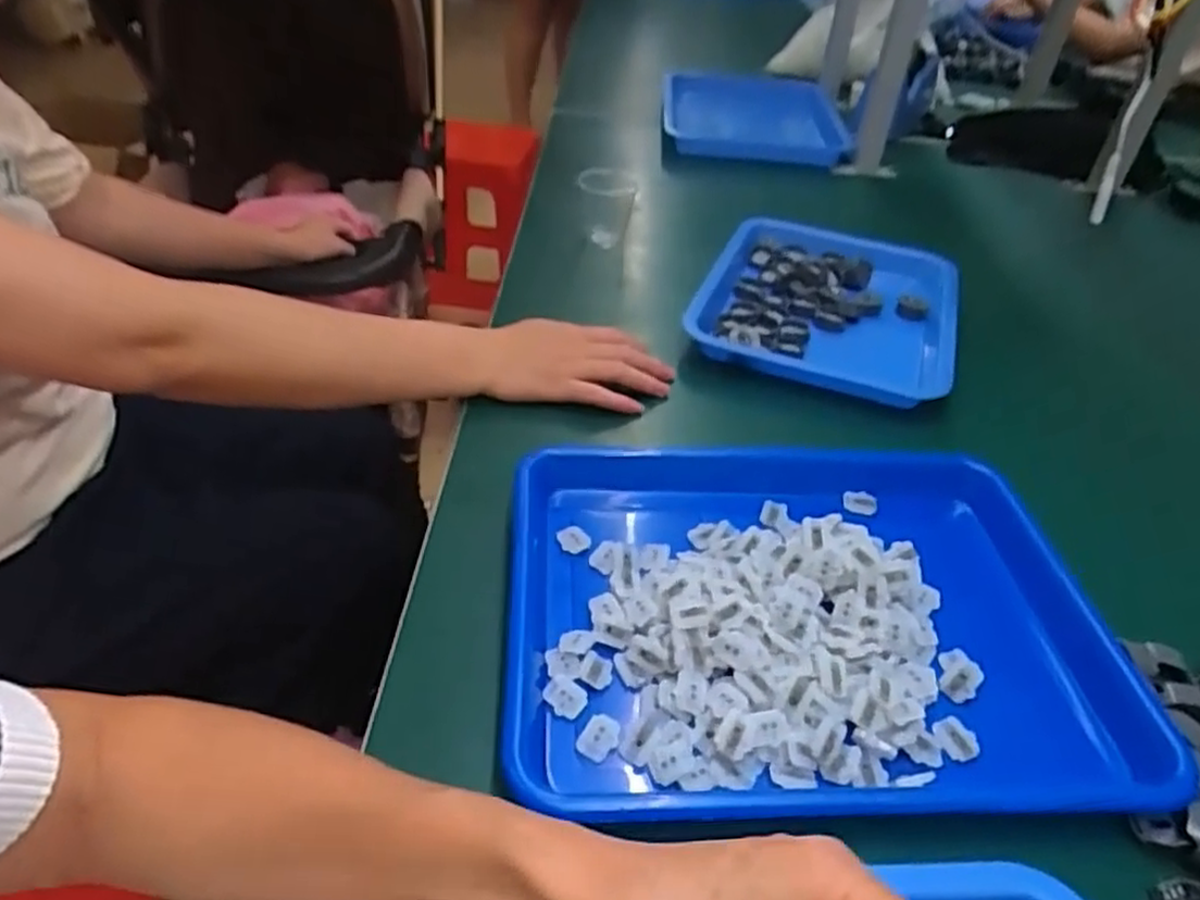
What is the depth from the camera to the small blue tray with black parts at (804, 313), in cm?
73.0
